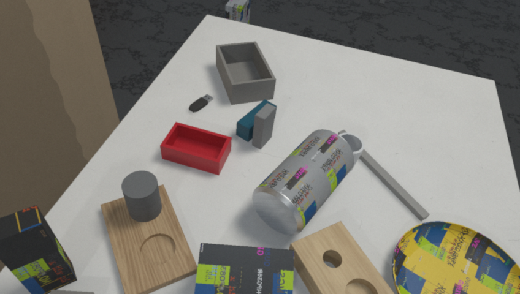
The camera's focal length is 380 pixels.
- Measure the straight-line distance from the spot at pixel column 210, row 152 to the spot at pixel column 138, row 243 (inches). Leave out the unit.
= 6
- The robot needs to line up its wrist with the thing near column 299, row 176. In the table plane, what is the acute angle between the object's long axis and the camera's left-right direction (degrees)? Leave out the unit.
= 52
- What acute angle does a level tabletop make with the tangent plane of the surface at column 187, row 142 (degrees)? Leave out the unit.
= 1
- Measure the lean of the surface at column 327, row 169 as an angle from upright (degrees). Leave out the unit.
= 55
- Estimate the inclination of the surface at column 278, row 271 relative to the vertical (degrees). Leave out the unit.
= 70
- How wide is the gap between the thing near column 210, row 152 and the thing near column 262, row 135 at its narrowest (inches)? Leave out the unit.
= 1
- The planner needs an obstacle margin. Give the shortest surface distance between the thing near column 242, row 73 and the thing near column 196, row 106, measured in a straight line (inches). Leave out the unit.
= 1
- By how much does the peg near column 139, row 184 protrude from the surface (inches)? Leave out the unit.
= 2
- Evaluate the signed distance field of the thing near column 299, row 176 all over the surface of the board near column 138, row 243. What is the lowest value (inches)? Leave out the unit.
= 3
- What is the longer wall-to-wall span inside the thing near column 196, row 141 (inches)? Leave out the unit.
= 3
